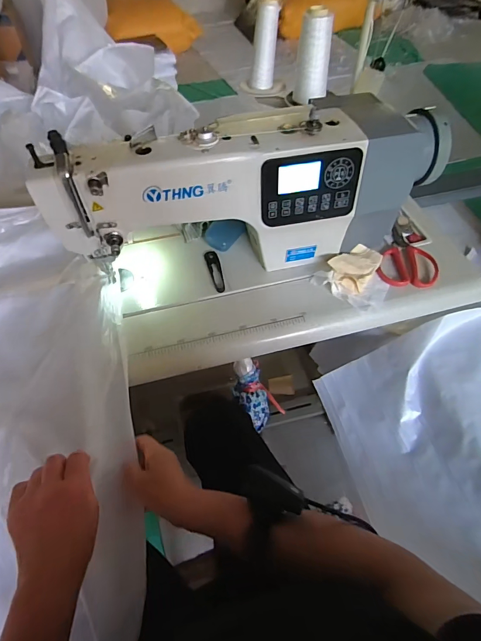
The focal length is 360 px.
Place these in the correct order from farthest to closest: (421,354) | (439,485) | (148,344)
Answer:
(421,354) > (439,485) > (148,344)

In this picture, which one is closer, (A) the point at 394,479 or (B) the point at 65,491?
(B) the point at 65,491

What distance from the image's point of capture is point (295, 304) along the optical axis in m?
0.614

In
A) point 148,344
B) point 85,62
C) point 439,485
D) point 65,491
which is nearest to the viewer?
point 65,491

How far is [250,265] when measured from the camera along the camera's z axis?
670mm

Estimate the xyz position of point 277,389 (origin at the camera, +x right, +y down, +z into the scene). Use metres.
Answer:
(0.131, 0.248, 1.288)

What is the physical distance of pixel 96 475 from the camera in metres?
0.451

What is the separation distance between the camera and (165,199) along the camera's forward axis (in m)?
0.501

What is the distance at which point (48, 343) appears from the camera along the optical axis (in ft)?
1.780

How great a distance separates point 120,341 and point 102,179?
23.8 centimetres

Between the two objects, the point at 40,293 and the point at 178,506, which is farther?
the point at 40,293

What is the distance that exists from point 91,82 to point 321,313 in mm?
1886

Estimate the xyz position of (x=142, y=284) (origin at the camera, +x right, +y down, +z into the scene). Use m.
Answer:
(-0.178, -0.065, 0.651)

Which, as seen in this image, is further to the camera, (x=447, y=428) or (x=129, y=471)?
(x=447, y=428)

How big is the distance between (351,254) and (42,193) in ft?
1.671

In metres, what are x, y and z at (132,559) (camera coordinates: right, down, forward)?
(-0.132, 0.293, 0.439)

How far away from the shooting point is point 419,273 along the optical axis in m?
0.663

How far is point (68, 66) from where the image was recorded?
178.4 centimetres

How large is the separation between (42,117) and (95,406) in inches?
64.53

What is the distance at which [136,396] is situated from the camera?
46.04 inches

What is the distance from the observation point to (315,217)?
1.862ft

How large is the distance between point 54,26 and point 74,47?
116 mm

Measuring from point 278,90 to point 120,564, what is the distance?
1.010m
